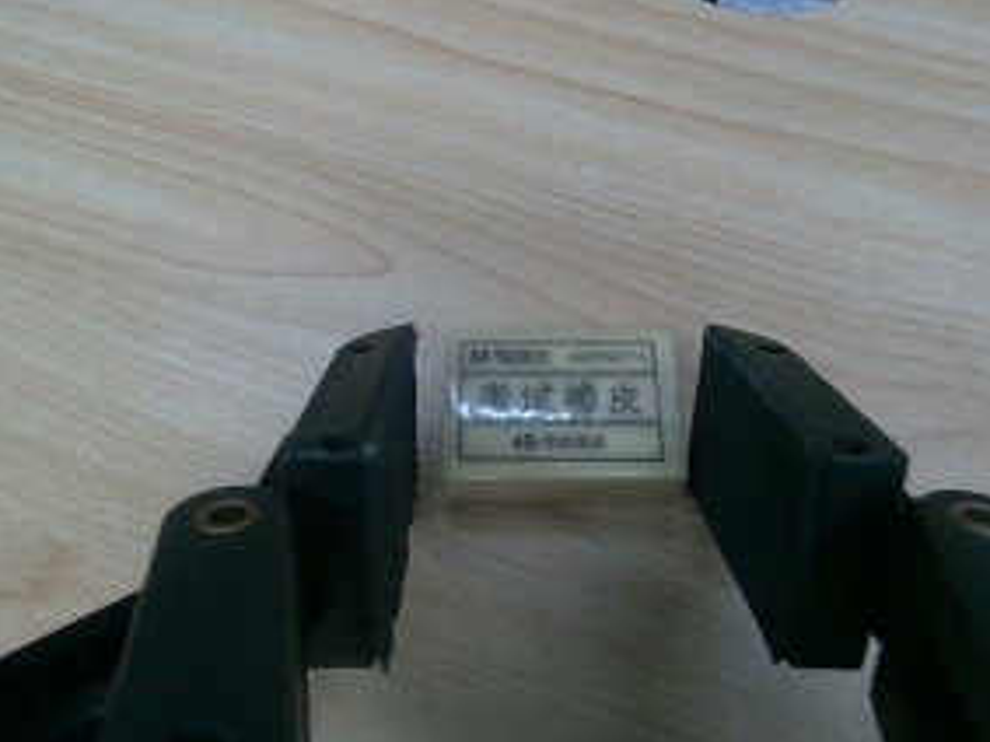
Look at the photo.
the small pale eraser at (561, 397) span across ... 3 centimeters.
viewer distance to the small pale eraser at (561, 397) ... 10 centimeters.
